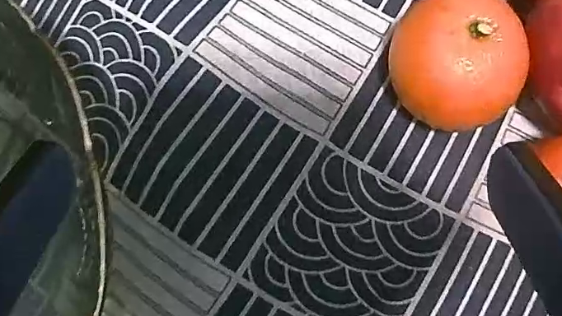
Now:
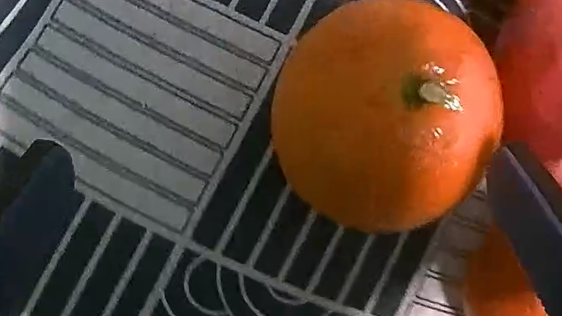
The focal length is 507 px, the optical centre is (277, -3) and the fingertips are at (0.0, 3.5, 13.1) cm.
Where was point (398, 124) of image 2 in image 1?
[467, 47]
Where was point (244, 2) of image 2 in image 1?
out of view
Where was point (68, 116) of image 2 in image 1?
[252, 56]
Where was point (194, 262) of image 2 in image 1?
[329, 155]
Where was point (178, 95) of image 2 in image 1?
[325, 49]
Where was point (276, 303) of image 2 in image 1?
[381, 191]
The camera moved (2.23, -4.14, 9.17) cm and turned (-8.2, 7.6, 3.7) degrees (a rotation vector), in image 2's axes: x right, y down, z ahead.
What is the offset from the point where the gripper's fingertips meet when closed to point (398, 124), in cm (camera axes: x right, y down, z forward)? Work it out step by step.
Same point in image 1: (467, 47)
Lens distortion: small
Corrected for the turn = (467, 47) rotated by (8.2, -7.6, -3.7) degrees = (394, -36)
Parallax in y = -36 − 124 = -160 px
Pixels from centre = -36 − (-3) = -33 px
Depth = (focal length × move down − pixels from centre × move ahead) / parallax = (507 × (-4.14) − (-33) × 9.17) / (-160) = (-2098.98 − (-302.61)) / (-160) = -1796.37 / (-160) = 11.2 cm
Right of the camera ≈ 2.8 cm
Down from the camera ≈ 2.9 cm
From the fingertips = (right, down, depth) − fingertips = (2.8, 2.9, 11.2) − (0.0, 3.5, 13.1) = (2.8, -0.6, -1.9) cm
If I closed now, would that point be between the fingertips? maybe
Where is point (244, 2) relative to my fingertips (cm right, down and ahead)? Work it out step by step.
Same point in image 1: out of view, so can't triangulate
Estimated depth ≈ 17.0 cm
Right of the camera = (x − centre x) × depth / focal length = (244 − 277) × 17.0 / 507 = -1.1 cm
Down from the camera = (y − centre y) × depth / focal length = (2 − (-3)) × 17.0 / 507 = 0.2 cm
From the fingertips = (right, down, depth) − fingertips = (-1.1, 0.2, 17.0) − (0.0, 3.5, 13.1) = (-1.1, -3.3, 3.9) cm
If I closed now, would that point be between the fingertips? no
